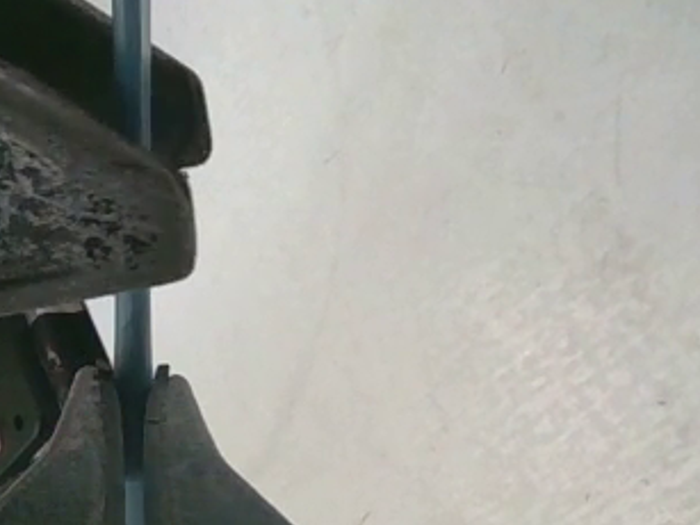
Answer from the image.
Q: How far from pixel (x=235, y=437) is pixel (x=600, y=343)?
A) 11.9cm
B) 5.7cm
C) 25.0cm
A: A) 11.9cm
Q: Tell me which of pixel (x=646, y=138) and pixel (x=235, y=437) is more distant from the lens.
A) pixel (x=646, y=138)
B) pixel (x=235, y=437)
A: B) pixel (x=235, y=437)
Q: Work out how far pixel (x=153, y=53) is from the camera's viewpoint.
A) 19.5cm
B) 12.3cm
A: B) 12.3cm
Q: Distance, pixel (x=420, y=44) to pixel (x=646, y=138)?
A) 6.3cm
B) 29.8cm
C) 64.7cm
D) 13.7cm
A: A) 6.3cm
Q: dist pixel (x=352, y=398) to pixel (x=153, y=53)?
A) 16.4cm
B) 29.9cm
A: A) 16.4cm
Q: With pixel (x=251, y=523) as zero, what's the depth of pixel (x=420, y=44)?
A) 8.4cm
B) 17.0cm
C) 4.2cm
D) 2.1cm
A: B) 17.0cm
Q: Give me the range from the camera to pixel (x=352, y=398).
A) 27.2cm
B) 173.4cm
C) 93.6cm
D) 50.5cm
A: A) 27.2cm
